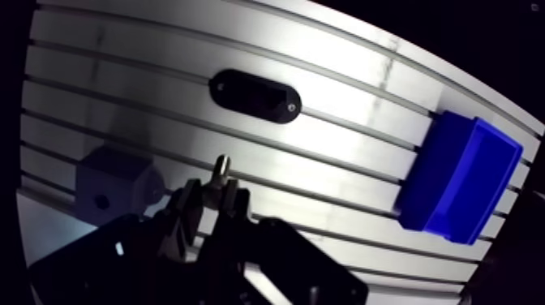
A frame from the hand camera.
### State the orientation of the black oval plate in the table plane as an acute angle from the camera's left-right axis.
18°

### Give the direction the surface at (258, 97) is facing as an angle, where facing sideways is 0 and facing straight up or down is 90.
81°

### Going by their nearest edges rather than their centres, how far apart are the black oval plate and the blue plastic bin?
17.1 centimeters

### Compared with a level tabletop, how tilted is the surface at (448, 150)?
90°

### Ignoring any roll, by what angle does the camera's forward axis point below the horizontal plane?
72°

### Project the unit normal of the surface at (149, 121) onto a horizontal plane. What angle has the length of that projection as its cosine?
90°

